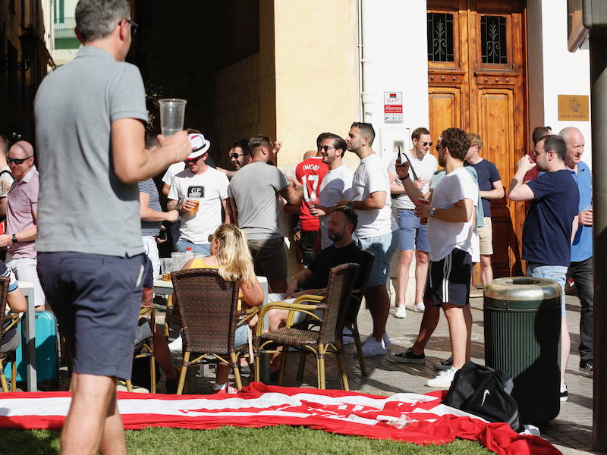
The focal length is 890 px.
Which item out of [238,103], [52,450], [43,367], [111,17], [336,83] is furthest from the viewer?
[238,103]

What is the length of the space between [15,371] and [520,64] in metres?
8.76

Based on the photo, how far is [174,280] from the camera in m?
6.14

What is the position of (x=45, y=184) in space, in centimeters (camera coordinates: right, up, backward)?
(-102, 17, -354)

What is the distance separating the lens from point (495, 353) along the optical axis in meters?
5.95

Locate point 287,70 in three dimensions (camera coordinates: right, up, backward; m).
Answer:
(-0.21, 2.04, -11.49)

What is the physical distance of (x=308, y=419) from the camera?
5.68 meters

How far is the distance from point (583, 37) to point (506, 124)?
7.61 m

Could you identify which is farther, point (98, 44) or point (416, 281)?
point (416, 281)

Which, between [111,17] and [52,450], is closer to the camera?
[111,17]

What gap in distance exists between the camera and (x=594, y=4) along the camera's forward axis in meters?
4.99

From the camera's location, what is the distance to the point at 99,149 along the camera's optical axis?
342 cm

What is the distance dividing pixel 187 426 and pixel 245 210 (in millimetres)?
3559

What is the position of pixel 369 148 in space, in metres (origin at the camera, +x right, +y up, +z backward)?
(0.65, 0.78, -8.75)

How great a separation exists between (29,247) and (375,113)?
5.50 meters

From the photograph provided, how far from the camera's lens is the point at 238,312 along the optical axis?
254 inches

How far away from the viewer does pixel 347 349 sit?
28.3 feet

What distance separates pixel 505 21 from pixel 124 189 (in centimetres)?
1037

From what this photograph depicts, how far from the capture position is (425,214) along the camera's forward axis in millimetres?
7277

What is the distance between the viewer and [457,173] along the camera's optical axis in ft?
23.3

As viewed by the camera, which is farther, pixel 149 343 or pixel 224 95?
pixel 224 95

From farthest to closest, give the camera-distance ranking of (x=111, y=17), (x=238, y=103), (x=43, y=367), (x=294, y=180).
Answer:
(x=238, y=103), (x=294, y=180), (x=43, y=367), (x=111, y=17)

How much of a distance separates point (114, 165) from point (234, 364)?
10.3 feet
